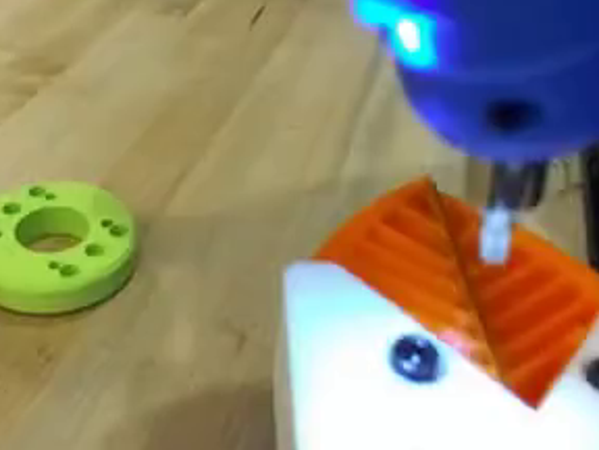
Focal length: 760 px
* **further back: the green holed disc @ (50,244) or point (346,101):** Point (346,101).
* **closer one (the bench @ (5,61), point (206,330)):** Point (206,330).
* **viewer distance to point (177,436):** 330 mm.
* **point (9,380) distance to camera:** 340 mm.
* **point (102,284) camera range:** 374 mm.
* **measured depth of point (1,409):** 328 mm.
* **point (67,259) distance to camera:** 373 mm.
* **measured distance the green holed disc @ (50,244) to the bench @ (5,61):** 229 mm.
